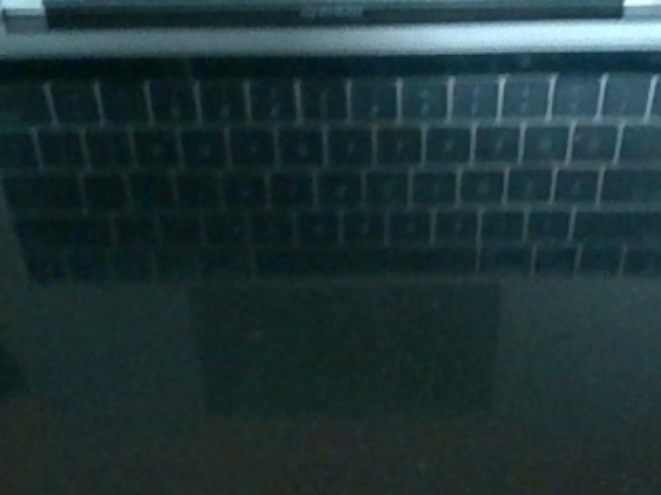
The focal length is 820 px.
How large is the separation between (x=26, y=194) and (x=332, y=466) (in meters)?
0.108

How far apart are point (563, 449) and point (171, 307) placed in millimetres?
77

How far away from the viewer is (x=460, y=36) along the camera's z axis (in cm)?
25.8

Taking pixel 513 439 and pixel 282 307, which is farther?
pixel 282 307

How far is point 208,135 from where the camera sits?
0.702ft

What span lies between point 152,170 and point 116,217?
0.066ft

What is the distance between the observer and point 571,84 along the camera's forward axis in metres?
0.229

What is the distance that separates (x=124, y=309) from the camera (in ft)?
0.528

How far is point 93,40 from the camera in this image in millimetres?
266

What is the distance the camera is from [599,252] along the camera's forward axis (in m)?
0.168

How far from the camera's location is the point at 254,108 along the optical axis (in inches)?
8.86

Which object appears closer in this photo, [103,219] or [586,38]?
[103,219]

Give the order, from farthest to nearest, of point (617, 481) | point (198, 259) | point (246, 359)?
point (198, 259) > point (246, 359) > point (617, 481)

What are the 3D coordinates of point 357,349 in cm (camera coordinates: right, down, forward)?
(0.5, 1.8, 15.0)

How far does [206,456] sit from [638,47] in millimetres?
190

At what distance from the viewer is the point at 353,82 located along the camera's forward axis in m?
0.236

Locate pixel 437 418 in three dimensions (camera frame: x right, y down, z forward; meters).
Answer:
(0.018, 0.028, 0.136)

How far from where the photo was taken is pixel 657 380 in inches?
5.51

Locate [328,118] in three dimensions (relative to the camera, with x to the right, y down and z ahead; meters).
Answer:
(0.000, -0.035, 0.219)

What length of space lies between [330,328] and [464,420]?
1.25 inches

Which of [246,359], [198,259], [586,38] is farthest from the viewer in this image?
[586,38]

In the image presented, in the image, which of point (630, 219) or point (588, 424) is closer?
point (588, 424)
